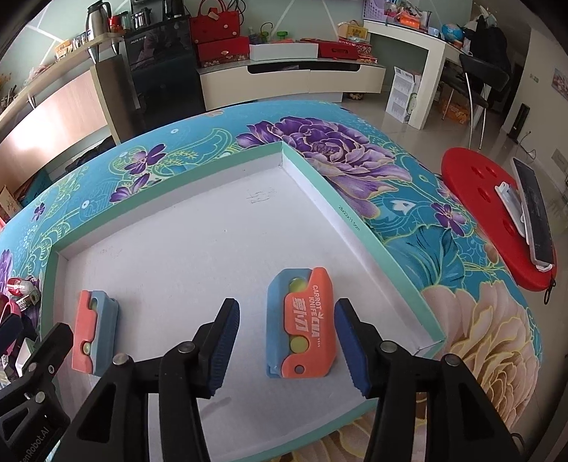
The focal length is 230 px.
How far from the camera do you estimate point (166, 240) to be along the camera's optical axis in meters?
0.188

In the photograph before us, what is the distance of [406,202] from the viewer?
210 millimetres

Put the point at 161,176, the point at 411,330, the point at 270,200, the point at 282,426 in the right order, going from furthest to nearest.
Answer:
the point at 161,176
the point at 270,200
the point at 411,330
the point at 282,426

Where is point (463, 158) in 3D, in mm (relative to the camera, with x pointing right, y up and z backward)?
(320, 137, -300)

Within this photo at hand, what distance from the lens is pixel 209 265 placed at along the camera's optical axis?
0.566ft

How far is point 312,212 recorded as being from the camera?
0.674ft

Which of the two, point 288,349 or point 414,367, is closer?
point 414,367

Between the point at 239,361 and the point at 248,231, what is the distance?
10.5 centimetres

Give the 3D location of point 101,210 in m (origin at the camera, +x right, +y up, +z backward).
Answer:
(-0.229, 0.030, -0.219)

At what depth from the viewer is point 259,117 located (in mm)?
320

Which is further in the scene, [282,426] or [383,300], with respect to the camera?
[383,300]

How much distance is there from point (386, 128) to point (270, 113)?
4.179 feet

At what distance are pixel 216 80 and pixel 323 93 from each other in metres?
0.722

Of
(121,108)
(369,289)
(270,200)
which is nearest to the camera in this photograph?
(369,289)

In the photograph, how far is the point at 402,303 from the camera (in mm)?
137

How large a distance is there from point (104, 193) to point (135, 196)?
11.0 cm

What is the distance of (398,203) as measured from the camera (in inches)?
8.23

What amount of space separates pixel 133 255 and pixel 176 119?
1148mm

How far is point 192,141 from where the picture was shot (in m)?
0.287

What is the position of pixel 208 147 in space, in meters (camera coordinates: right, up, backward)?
(-0.100, 0.111, -0.276)

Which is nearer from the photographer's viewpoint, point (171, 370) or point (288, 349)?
point (171, 370)

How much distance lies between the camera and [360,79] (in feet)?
4.263

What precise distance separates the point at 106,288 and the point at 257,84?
51.01 inches
